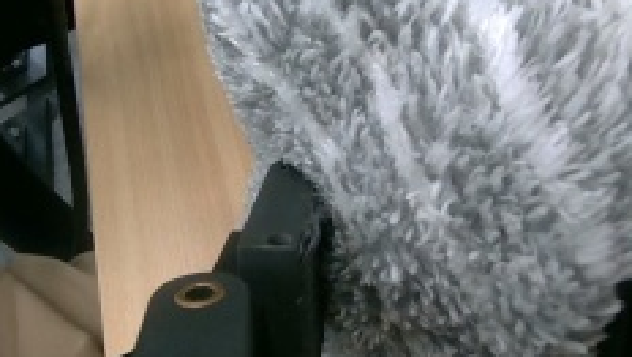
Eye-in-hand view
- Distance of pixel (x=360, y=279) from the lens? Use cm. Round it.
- 9 centimetres
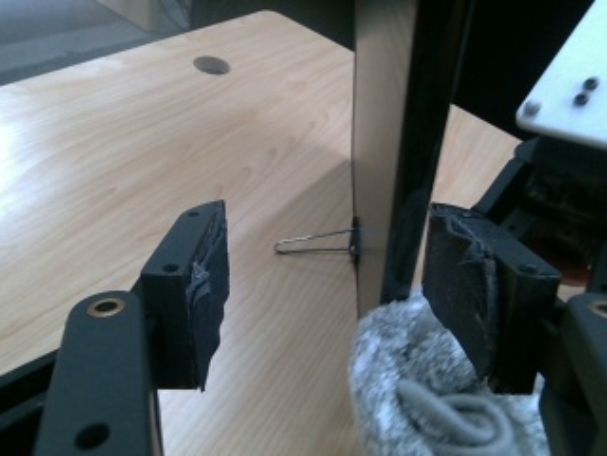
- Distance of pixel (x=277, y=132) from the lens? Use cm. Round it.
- 48 centimetres
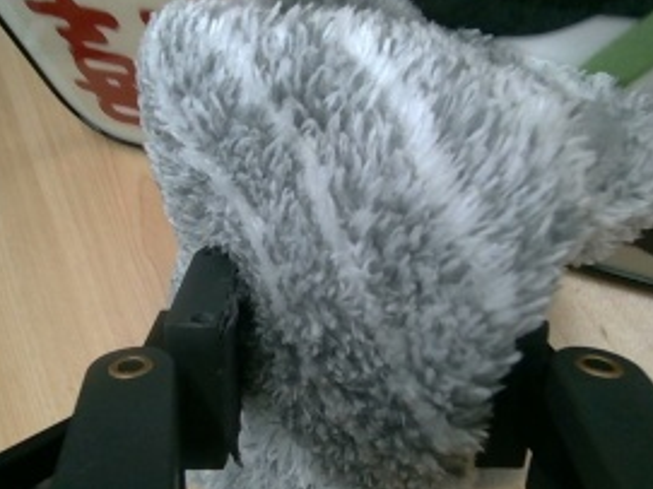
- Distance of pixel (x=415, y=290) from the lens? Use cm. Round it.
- 8 centimetres
